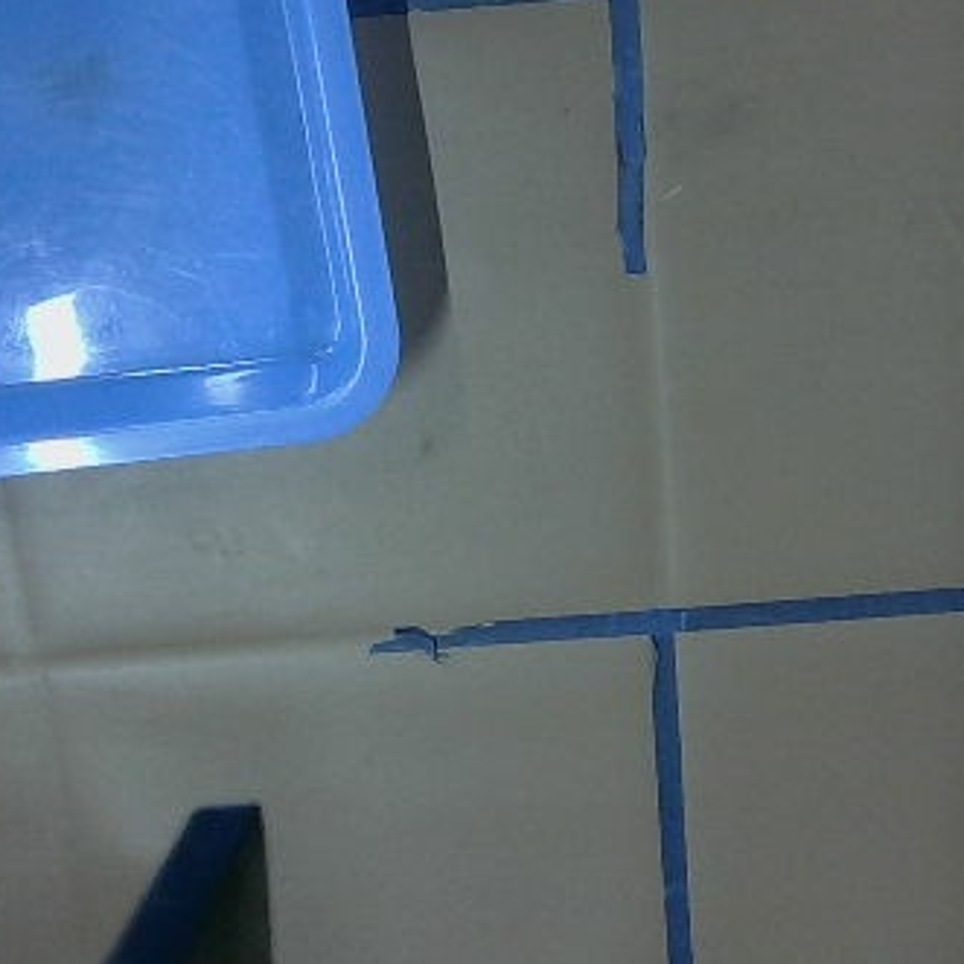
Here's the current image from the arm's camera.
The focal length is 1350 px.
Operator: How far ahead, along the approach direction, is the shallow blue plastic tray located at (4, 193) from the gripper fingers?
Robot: 32.0 centimeters
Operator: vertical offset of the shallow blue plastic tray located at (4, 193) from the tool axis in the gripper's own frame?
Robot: 8.0 centimeters up
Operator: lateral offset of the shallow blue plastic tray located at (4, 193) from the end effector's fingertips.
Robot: 21.1 centimeters to the left
